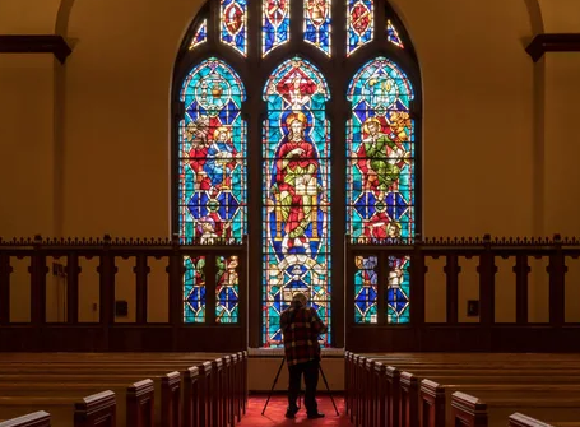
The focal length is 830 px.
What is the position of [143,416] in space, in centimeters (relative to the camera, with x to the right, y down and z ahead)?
(-73, 101, 414)

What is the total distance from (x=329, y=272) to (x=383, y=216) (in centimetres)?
123

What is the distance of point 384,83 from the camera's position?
1344 cm

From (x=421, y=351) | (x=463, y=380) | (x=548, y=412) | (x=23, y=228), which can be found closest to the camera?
(x=548, y=412)

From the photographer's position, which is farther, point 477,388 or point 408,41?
point 408,41

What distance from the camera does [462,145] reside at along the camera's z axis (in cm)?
1262

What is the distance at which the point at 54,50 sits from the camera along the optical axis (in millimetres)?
12282

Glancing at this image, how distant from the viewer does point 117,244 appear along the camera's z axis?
9.60 metres

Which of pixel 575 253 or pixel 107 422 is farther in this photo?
pixel 575 253

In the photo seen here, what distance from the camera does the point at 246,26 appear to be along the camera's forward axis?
44.3 feet

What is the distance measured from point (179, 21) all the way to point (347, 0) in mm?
2767

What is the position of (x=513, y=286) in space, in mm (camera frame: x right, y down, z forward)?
(3323, 1082, 12350)

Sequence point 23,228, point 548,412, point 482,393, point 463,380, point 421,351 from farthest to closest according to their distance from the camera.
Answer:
1. point 23,228
2. point 421,351
3. point 463,380
4. point 482,393
5. point 548,412

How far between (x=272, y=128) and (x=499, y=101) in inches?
141

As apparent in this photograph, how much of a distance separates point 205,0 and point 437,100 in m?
3.97

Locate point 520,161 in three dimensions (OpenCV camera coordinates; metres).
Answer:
(3.49, -0.79, 12.54)

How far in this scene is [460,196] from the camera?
12.6 m

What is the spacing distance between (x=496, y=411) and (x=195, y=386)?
2.60m

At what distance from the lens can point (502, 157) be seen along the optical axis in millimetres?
12557

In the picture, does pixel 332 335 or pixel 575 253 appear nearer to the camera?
pixel 575 253

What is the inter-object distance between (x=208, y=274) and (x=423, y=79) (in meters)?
5.30

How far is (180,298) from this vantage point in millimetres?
9404

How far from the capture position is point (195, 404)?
551 centimetres
